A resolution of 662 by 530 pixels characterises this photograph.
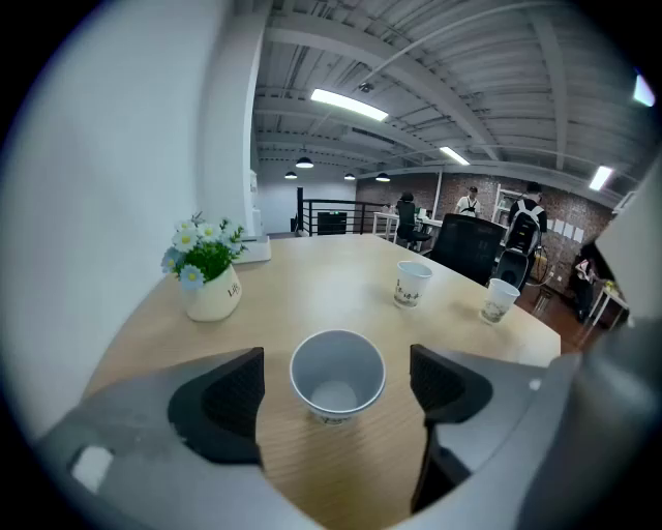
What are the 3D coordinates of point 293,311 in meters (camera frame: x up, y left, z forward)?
(-0.080, 0.077, 0.280)

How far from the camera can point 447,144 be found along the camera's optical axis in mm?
2826

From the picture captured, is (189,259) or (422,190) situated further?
(422,190)

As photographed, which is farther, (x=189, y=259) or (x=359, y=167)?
(x=359, y=167)

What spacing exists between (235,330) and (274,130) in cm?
514.2

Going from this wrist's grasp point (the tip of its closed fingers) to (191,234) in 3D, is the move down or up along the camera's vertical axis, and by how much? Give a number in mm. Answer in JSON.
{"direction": "up", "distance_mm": 98}

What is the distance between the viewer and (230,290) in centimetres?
24.5

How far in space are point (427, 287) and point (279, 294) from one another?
38.3cm

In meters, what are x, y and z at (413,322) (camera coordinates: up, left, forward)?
(-0.102, -0.148, 0.266)

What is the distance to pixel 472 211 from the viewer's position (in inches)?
92.59

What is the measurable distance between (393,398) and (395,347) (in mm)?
81

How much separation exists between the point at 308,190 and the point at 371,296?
6151 mm

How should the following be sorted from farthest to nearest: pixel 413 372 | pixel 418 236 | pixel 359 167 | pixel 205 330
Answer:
pixel 359 167
pixel 418 236
pixel 205 330
pixel 413 372

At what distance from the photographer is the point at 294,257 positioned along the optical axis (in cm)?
53.3

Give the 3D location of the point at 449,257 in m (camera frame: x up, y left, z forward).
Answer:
(0.083, -0.878, 1.036)

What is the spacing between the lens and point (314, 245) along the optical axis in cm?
67.2

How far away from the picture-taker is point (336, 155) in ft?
16.753

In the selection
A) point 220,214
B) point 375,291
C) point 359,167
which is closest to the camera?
point 375,291

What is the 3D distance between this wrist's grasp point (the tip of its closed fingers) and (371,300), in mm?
230

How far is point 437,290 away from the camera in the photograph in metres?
0.379

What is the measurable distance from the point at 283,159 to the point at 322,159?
1.417 m

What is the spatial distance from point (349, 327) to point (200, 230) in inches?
10.65

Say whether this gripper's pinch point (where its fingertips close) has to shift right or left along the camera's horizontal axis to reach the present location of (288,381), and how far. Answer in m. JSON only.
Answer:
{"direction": "left", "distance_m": 0.064}

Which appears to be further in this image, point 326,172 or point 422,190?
point 326,172

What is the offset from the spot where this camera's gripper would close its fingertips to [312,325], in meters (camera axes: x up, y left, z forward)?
(-0.043, 0.044, 0.141)

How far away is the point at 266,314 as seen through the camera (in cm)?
26.5

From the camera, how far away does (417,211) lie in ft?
10.029
